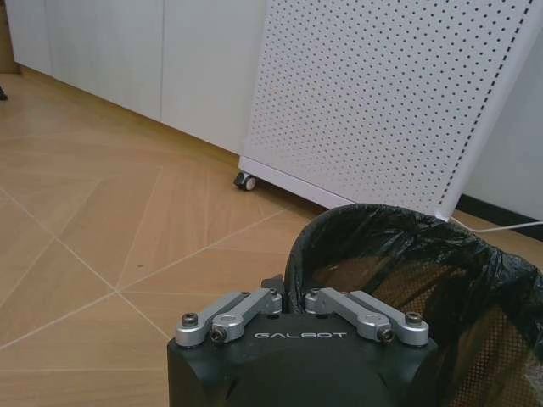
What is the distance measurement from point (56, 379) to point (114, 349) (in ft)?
0.23

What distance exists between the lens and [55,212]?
2.322 feet

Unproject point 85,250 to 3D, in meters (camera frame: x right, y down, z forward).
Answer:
(-0.348, 0.079, 0.617)

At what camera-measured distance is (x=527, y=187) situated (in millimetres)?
1027

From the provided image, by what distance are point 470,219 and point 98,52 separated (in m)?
1.47

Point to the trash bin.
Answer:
(424, 271)

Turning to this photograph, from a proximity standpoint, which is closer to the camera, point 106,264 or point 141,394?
point 141,394

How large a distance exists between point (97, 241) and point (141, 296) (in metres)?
0.18

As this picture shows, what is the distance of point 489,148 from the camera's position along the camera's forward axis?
41.54 inches

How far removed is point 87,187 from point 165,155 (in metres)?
0.33

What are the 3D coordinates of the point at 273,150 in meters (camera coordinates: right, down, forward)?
(0.002, -0.153, 0.886)

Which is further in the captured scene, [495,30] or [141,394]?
[495,30]

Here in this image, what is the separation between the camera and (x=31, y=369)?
1.334ft

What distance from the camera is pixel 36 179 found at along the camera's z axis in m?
0.82

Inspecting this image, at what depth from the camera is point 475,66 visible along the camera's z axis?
0.59 meters

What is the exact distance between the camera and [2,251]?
57.7cm

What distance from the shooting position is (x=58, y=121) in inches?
47.96

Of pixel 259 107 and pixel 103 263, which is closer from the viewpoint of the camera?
pixel 103 263
